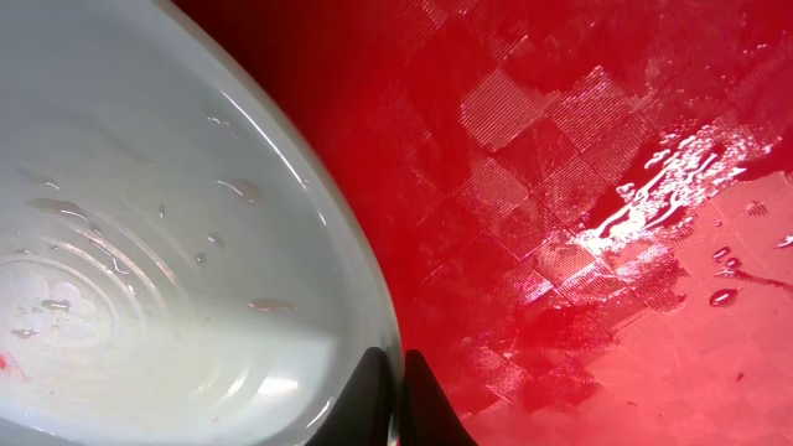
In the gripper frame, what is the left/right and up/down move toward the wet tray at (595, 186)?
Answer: Go 4.4 centimetres right and 4.2 centimetres up.
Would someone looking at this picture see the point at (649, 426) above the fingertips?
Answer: No.
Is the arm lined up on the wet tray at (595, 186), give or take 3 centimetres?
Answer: No
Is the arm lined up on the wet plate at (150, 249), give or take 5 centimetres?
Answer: No
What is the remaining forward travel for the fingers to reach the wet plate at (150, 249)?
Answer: 1.6 centimetres along the approach axis.
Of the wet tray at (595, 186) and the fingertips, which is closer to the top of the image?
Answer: The wet tray at (595, 186) is nearer the top of the image than the fingertips.
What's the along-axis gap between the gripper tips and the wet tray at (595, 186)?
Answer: 1.0 centimetres forward.
